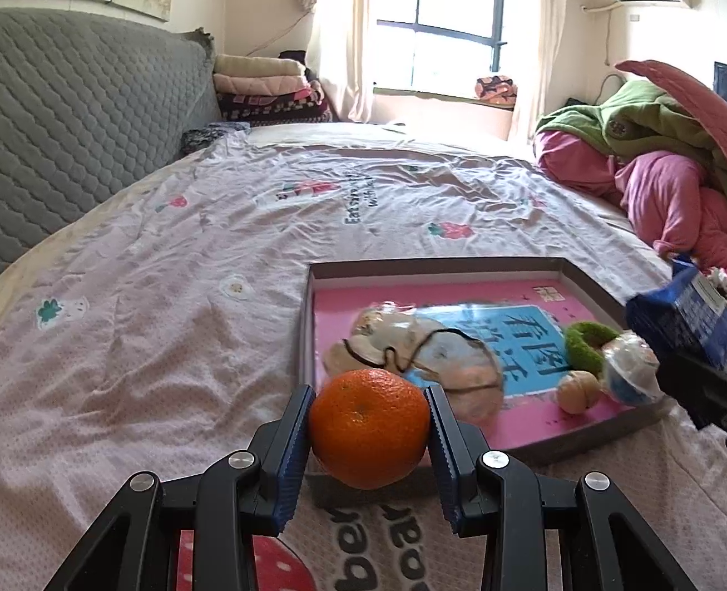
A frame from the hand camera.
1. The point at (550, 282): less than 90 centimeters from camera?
Yes.
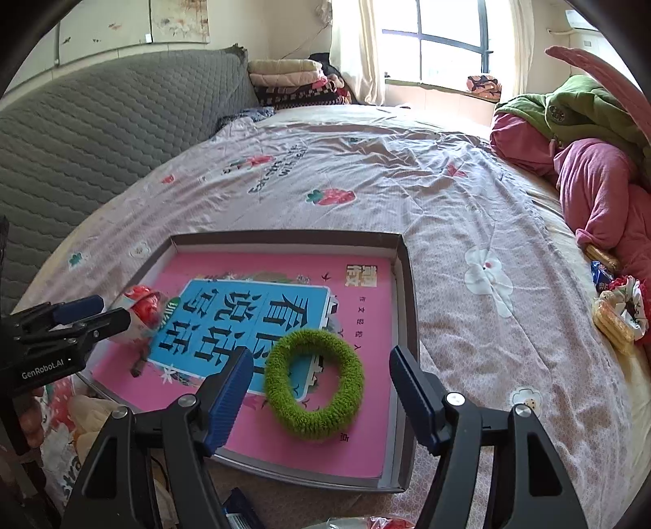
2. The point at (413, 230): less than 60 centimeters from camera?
Yes.
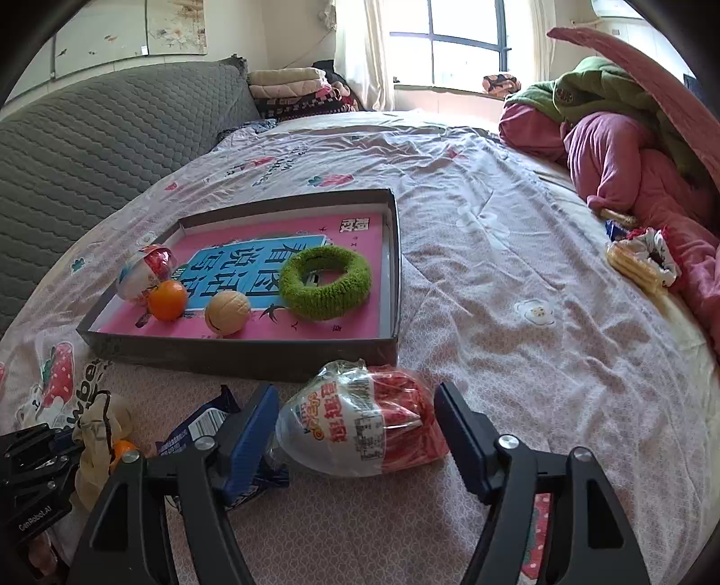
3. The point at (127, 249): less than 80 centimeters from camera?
Yes.
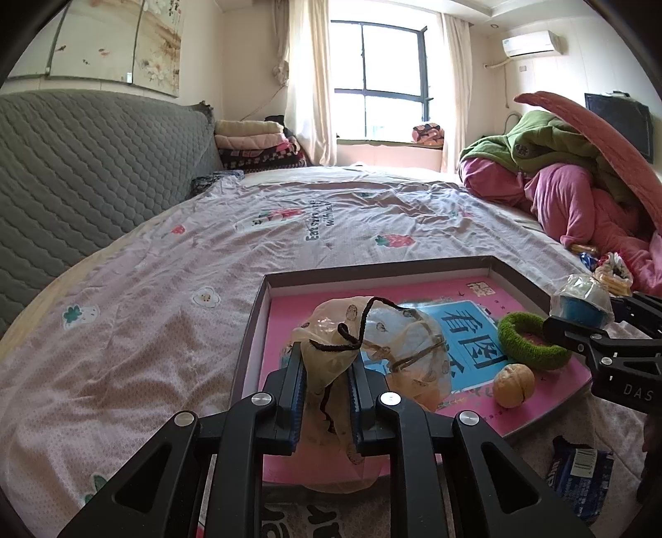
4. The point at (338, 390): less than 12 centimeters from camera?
Yes.
